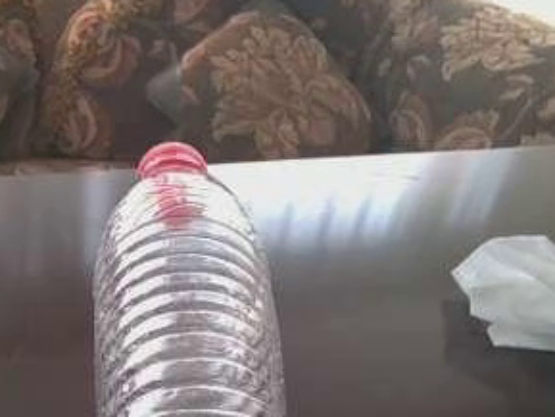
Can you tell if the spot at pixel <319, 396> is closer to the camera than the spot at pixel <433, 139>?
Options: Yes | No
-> Yes
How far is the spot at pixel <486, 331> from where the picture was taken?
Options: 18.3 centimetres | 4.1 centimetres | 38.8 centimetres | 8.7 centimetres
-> 38.8 centimetres
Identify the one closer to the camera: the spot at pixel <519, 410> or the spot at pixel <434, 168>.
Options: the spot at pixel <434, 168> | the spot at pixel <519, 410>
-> the spot at pixel <519, 410>
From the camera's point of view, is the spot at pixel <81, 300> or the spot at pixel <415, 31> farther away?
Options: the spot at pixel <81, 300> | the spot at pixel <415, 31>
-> the spot at pixel <415, 31>
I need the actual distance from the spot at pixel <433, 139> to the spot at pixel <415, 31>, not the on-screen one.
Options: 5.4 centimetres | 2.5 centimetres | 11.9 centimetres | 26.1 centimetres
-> 26.1 centimetres
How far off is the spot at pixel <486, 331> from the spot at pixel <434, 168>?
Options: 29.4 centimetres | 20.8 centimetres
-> 20.8 centimetres
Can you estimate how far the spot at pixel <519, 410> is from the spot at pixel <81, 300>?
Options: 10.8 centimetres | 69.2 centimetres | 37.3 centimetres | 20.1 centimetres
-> 20.1 centimetres
